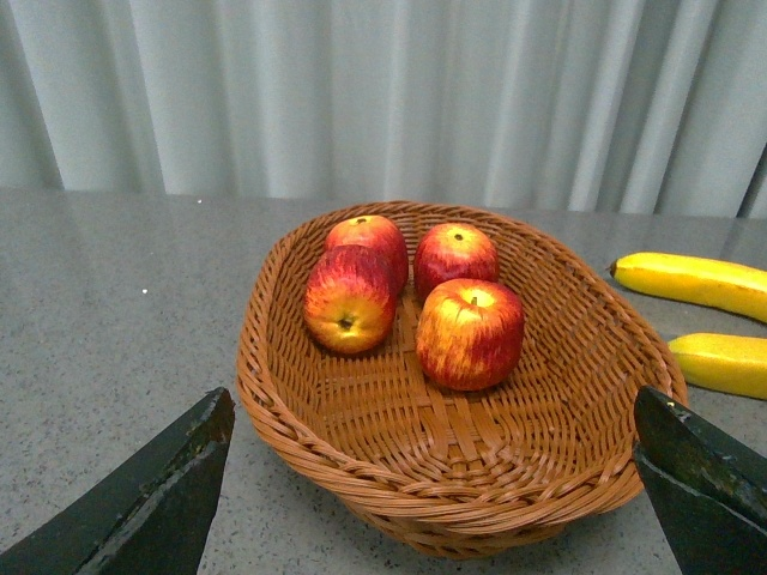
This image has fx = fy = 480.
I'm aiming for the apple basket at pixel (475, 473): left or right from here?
Right.
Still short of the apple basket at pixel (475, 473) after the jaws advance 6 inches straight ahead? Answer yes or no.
No.
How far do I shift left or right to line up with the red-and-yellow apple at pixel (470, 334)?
1.7 inches to the right.
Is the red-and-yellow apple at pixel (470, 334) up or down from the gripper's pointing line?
Down.
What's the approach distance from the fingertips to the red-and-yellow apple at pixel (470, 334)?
6.0 inches.
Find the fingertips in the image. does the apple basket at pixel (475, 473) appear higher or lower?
Lower.
